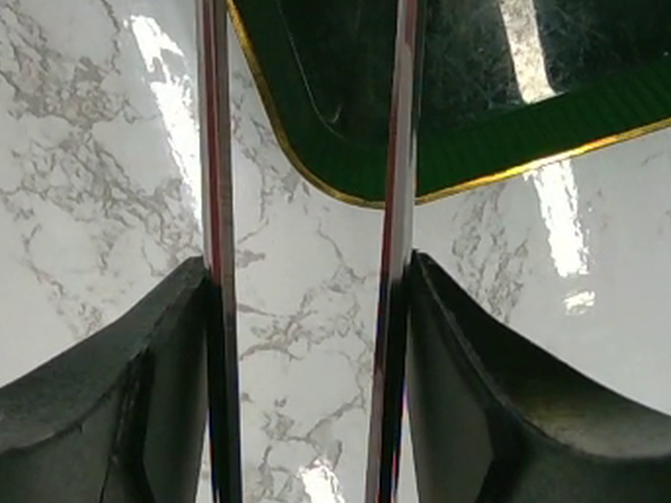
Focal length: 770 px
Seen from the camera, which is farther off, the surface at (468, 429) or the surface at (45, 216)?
The surface at (45, 216).
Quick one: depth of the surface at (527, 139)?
0.208 metres.
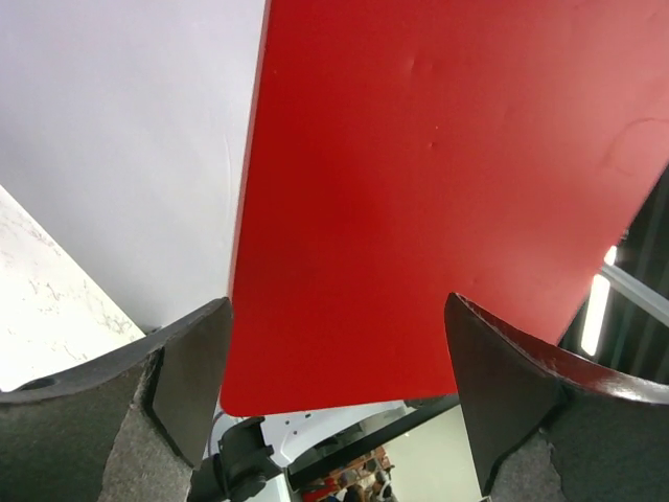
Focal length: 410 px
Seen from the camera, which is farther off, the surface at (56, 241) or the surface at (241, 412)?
The surface at (56, 241).
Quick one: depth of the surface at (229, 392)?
0.173 metres.
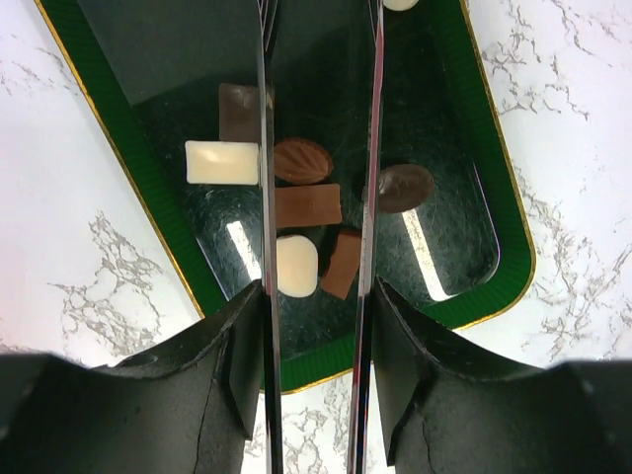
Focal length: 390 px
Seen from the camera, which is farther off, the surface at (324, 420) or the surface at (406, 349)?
The surface at (324, 420).
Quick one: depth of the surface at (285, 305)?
0.233 metres.
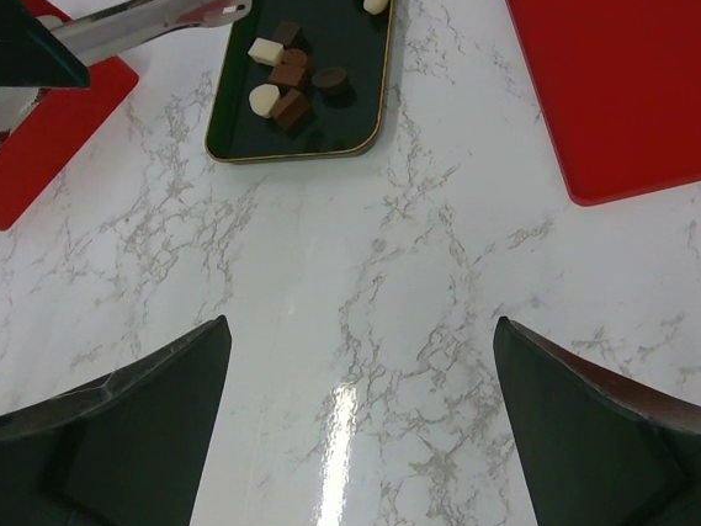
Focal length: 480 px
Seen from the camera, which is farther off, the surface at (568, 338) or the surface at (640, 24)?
The surface at (640, 24).
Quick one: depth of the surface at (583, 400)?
0.089 metres.
